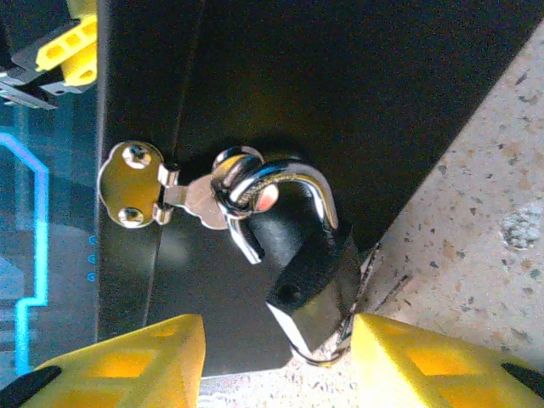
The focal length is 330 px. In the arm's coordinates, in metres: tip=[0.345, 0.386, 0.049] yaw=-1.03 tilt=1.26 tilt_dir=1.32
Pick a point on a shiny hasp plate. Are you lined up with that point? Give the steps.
Shiny hasp plate: pixel (132, 183)
Going straight down, the gripper lands at: (303, 329)
Error right in the picture ≈ 0.017 m (measured parallel to the ground, though from here the point appears left of the landing spot)
Error up in the picture ≈ 0.032 m
Picture right, in the arm's axes = (cos(yaw), sin(yaw)) = (cos(-1.03), sin(-1.03)) = (0.515, -0.857)
Picture up, in the arm's axes = (-sin(yaw), cos(yaw)) = (0.857, 0.515)
Move = error right × picture right + error up × picture up = 0.017 × (0.515, -0.857) + 0.032 × (0.857, 0.515) = (0.036, 0.002) m
New position = tip + move = (0.345, 0.386) + (0.036, 0.002) = (0.381, 0.388) m
Distance to move = √(0.036² + 0.002²) = 0.036 m
Lined up (within 0.02 m)? 0.036 ≥ 0.02, so no
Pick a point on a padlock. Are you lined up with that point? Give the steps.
Padlock: pixel (314, 289)
Going straight down, the gripper lands at: (303, 329)
Error right in the picture ≈ 0.012 m
Error up in the picture ≈ 0.010 m
Picture right, in the arm's axes = (cos(yaw), sin(yaw)) = (cos(-1.03), sin(-1.03)) = (0.515, -0.857)
Picture up, in the arm's axes = (-sin(yaw), cos(yaw)) = (0.857, 0.515)
Move = error right × picture right + error up × picture up = 0.012 × (0.515, -0.857) + 0.010 × (0.857, 0.515) = (0.015, -0.005) m
New position = tip + move = (0.345, 0.386) + (0.015, -0.005) = (0.360, 0.381) m
Distance to move = √(0.015² + (-0.005)²) = 0.016 m
Lined up (within 0.02 m)? 0.016 < 0.02, so yes
